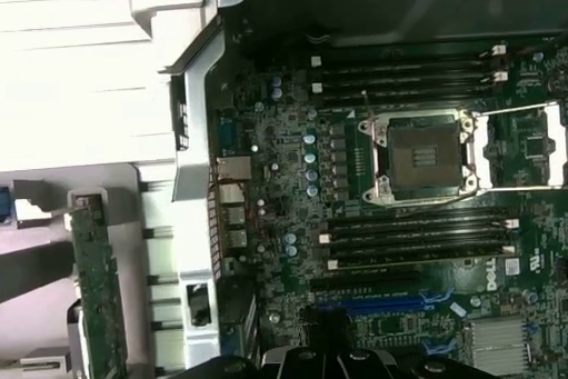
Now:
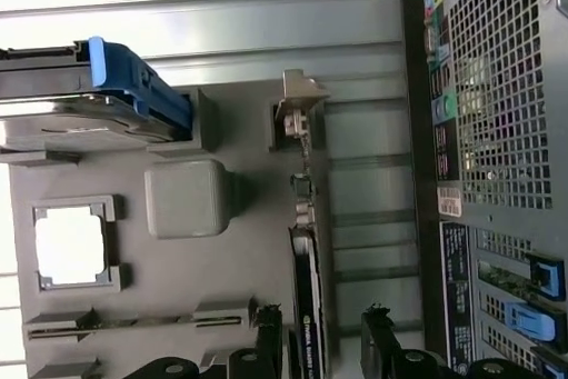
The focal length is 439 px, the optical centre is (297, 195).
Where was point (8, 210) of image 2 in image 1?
out of view
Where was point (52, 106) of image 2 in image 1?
out of view
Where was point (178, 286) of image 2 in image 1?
[19, 334]
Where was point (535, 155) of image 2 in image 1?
hidden
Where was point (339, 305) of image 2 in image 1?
[155, 349]
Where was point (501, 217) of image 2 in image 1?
hidden
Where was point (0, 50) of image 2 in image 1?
out of view
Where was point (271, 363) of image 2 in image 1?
on the gripper
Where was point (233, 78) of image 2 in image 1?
[65, 162]
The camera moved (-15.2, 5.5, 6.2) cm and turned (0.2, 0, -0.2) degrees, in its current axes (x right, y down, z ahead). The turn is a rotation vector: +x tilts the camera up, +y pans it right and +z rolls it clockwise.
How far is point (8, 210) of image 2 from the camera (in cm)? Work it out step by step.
Match in image 1: out of view, so can't triangulate
Depth by eye ≈ 30.5 cm
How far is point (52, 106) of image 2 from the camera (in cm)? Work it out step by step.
Match in image 1: out of view, so can't triangulate
Depth by eye ≈ 15.4 cm
